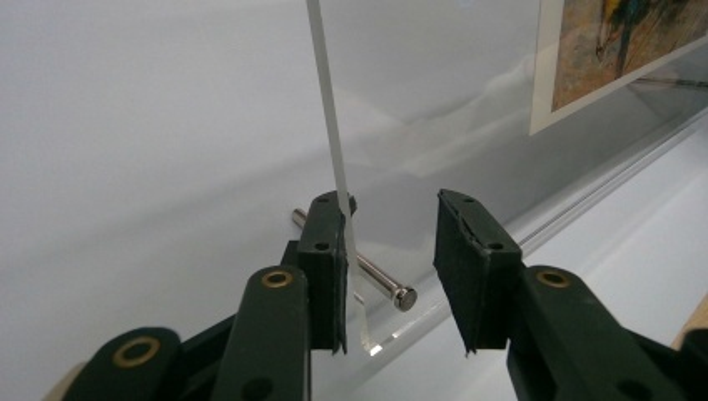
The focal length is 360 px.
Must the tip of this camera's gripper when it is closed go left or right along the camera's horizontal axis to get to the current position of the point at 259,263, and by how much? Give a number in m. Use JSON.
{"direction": "left", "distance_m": 0.048}

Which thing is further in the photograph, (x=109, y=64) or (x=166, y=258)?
(x=109, y=64)

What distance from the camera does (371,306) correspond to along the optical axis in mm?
127

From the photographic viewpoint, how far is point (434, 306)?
14.6cm

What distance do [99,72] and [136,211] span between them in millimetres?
90

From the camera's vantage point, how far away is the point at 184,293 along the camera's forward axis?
5.26 inches

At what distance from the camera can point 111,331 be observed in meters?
0.122

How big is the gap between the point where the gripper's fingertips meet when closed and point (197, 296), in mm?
76

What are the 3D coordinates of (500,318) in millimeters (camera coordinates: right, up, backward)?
(31, -25, -77)

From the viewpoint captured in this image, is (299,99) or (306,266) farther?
(299,99)

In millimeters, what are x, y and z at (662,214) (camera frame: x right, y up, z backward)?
(189, -8, -221)

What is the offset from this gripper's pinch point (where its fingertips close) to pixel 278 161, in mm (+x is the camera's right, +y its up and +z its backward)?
(-47, 27, -64)

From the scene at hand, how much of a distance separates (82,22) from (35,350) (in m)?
0.180

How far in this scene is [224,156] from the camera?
17.2 cm

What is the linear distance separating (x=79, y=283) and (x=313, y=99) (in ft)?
0.457

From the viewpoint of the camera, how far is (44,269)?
0.129 meters

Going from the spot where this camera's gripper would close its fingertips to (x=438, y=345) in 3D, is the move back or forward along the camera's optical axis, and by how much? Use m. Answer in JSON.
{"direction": "forward", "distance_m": 0.031}

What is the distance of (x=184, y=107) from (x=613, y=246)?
0.240 m

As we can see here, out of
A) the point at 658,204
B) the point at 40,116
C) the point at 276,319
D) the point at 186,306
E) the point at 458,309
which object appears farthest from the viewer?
the point at 658,204

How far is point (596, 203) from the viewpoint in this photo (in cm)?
21.5

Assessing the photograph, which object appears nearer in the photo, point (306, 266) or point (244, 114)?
point (306, 266)

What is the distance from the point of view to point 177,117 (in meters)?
0.179

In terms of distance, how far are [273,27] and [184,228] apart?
15.6cm

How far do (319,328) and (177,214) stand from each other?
101 mm

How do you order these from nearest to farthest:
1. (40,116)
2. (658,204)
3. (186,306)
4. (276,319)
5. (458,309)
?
(276,319), (458,309), (186,306), (40,116), (658,204)

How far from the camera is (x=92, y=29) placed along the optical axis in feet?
0.663

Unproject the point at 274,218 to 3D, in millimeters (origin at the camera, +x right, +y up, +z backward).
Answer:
(-35, -8, -159)
